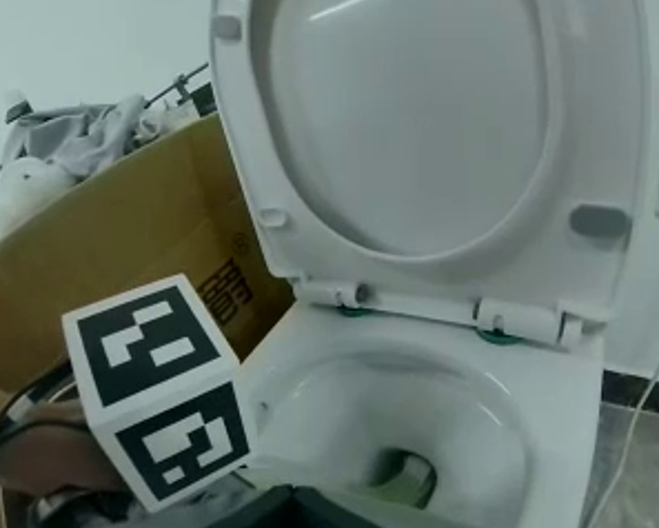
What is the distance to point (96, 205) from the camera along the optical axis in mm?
318

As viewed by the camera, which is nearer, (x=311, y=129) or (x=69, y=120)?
(x=311, y=129)

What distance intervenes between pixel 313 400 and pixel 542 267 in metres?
0.287

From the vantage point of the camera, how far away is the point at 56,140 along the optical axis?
412 millimetres

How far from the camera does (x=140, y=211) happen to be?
0.364 meters

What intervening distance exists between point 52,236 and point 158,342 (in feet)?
0.868

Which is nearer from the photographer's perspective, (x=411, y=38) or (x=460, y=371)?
(x=411, y=38)

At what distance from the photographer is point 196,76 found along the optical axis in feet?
1.853

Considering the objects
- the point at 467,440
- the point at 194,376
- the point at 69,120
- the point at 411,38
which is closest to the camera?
the point at 194,376

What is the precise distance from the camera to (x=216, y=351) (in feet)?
0.430

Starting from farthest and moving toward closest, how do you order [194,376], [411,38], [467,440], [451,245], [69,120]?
[69,120] > [467,440] > [451,245] > [411,38] > [194,376]

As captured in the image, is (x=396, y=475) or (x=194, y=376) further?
(x=396, y=475)

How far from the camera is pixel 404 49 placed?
0.236m

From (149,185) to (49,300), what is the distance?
0.576ft

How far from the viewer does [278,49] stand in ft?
0.938

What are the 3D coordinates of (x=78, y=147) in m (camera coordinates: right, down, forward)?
(-0.347, -0.180, 0.401)

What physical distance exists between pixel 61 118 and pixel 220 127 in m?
0.263

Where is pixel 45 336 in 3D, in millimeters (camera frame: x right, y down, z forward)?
(-295, 64, 273)

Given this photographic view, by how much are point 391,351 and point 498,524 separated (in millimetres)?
194

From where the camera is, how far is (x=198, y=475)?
0.416 ft

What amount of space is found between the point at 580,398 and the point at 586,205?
0.149 meters

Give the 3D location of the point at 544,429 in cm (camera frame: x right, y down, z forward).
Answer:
(16.9, 11.9, 21.7)

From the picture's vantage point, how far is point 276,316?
1.823 feet
